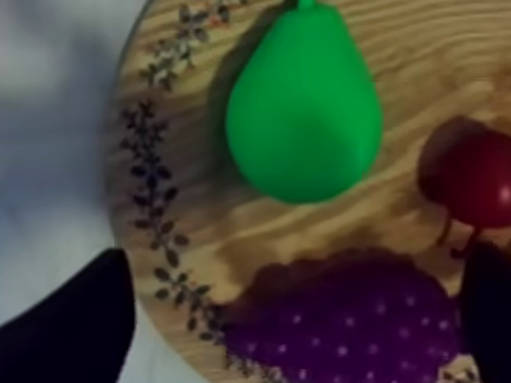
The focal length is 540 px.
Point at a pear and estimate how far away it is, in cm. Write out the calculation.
Position in the image: (304, 105)
Opposite edges: (263, 193), (353, 39)
Size in pixels = sqrt((353 - 263)**2 + (193 - 39)**2) = 178 px
Physical size ~ 8.0 cm
Depth = focal length * physical size / size in pixels = 540 * 8.0 / 178 = 24.3 cm
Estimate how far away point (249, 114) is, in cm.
23.2
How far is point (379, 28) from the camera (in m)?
0.264
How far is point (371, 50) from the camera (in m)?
0.267
